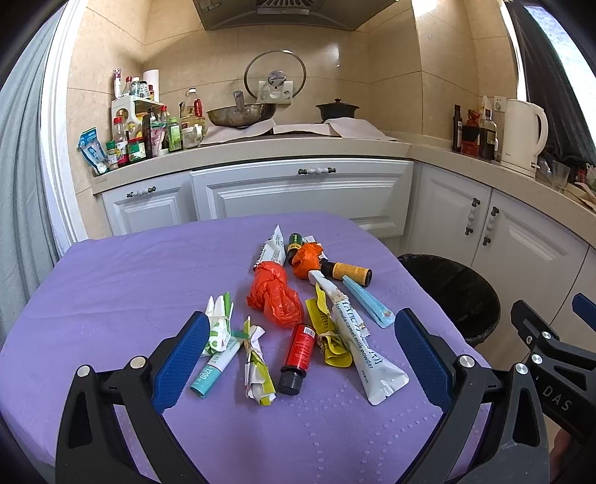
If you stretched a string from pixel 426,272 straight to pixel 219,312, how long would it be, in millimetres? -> Approximately 483 millimetres.
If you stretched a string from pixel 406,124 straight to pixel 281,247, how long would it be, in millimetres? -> Approximately 961 millimetres.
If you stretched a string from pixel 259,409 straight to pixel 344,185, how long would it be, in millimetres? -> Approximately 701 millimetres.
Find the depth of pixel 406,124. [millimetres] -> Roughly 888 millimetres.
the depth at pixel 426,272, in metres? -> That's 0.502 metres.
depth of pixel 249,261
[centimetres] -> Its depth is about 36.1 centimetres.
